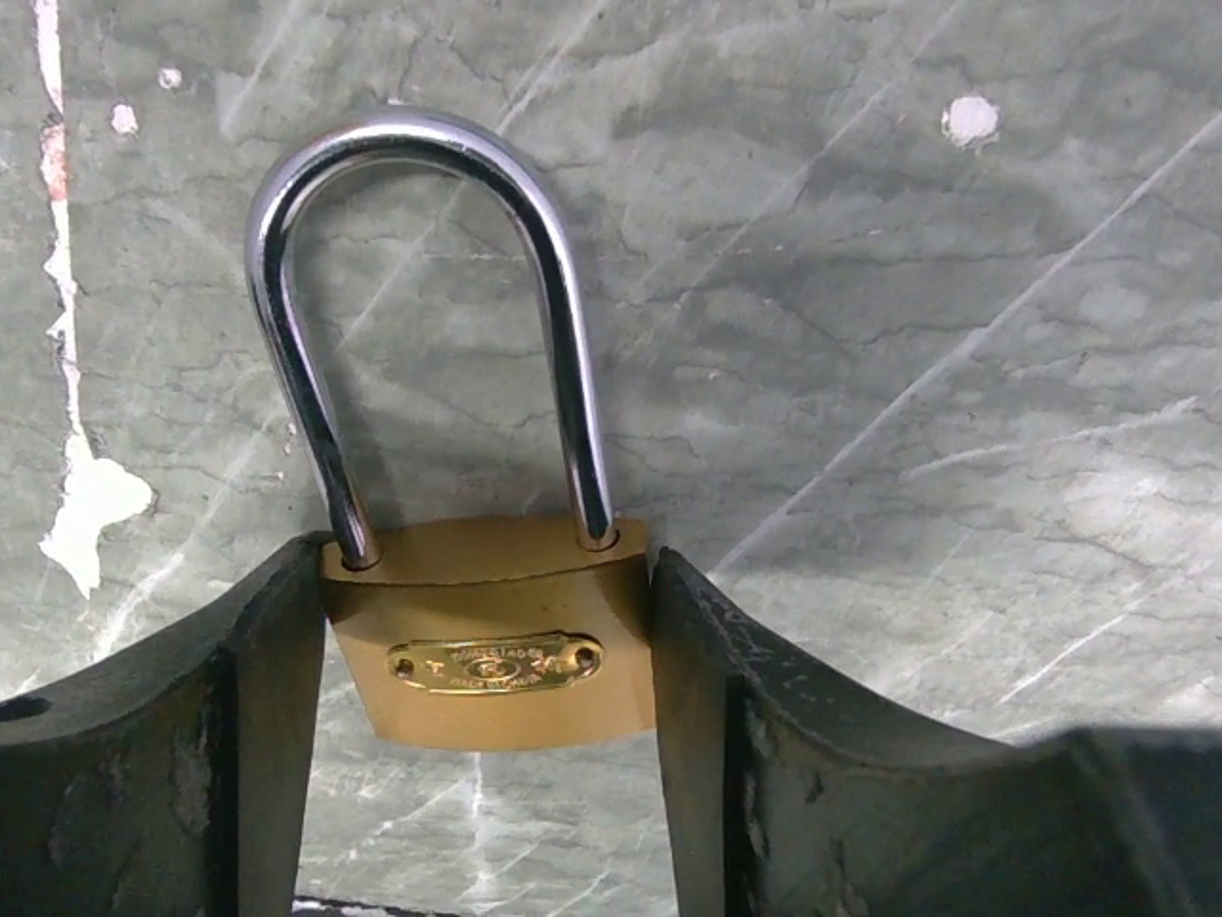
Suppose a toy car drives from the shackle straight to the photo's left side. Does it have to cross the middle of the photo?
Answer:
No
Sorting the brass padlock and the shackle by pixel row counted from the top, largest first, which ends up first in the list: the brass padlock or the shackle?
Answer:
The brass padlock
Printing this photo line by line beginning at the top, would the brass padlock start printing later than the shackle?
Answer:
Yes
